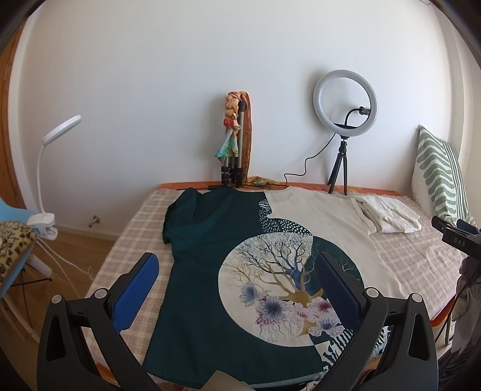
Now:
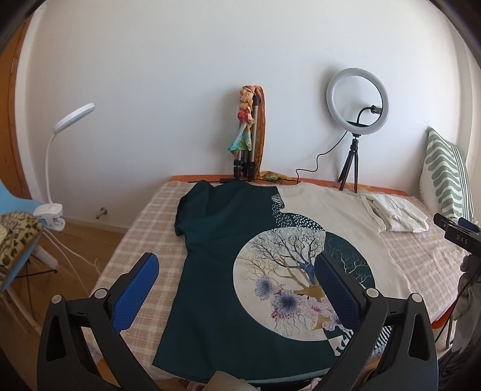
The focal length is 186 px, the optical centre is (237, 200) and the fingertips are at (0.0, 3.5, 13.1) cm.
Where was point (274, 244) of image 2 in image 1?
[260, 251]
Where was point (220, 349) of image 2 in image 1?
[206, 355]
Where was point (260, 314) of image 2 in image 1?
[245, 321]
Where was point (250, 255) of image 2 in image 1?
[236, 262]
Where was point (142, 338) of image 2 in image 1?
[131, 343]
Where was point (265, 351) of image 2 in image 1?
[249, 357]
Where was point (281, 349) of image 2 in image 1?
[266, 355]
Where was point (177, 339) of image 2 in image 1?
[164, 344]
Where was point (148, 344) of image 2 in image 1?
[136, 349]
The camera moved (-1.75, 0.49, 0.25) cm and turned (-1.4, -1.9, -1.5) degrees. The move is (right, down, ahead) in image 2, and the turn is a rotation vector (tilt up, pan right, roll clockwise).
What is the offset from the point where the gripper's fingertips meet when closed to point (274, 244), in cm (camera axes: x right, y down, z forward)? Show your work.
Same point in image 1: (260, 251)
Lens distortion: small
With the camera's turn undone = (260, 251) rotated by (1.4, 1.9, 1.5) degrees = (265, 247)
Disparity in x = 265 - 274 = -9 px, too small to triangulate
Estimated depth ~ 34.4 cm
Right of the camera ~ 7.2 cm
Down from the camera ~ 8.6 cm
Offset = (right, down, depth) - fingertips = (7.2, 8.6, 34.4) - (0.0, 3.5, 13.1) = (7.2, 5.1, 21.3) cm
Would closing now pinch that exact spot? no
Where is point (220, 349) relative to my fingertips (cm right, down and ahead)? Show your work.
Same point in image 1: (206, 355)
Lens distortion: too large to triangulate
Estimated depth ~ 17.2 cm
Right of the camera ~ -2.1 cm
Down from the camera ~ 18.4 cm
Offset = (right, down, depth) - fingertips = (-2.1, 18.4, 17.2) - (0.0, 3.5, 13.1) = (-2.1, 14.9, 4.1) cm
Would closing now pinch that exact spot? no
